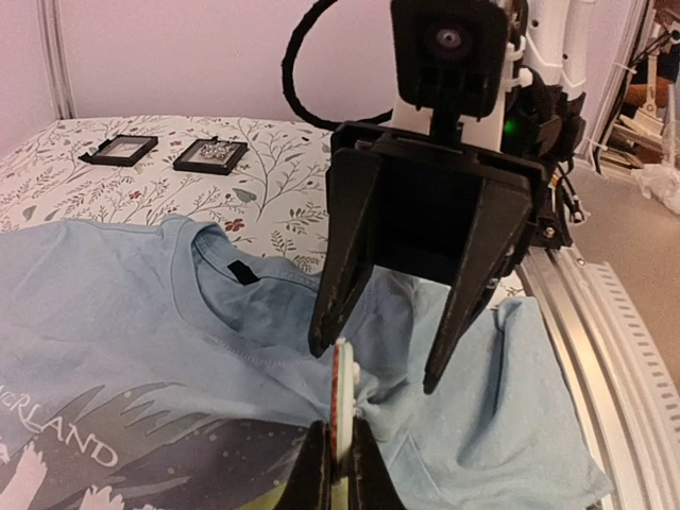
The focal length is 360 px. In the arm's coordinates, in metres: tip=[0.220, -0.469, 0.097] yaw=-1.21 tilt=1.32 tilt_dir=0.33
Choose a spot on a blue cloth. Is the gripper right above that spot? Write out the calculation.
Blue cloth: at (154, 372)
Spot straight below the gripper: (338, 433)
Error right in the image: about -0.103 m
Error up in the image: about 0.062 m
Image right, in the arm's axes = (cos(yaw), sin(yaw)) = (cos(-1.21), sin(-1.21)) = (0.353, -0.936)
Image up, in the arm's axes = (-sin(yaw), cos(yaw)) = (0.936, 0.353)
Move = error right * image right + error up * image up = -0.103 * (0.353, -0.936) + 0.062 * (0.936, 0.353) = (0.022, 0.118) m
New position = tip + move = (0.220, -0.469) + (0.022, 0.118) = (0.242, -0.351) m
Length of the move = sqrt(0.022^2 + 0.118^2) = 0.120 m
Lined up (within 0.02 m)? 0.120 >= 0.02, so no
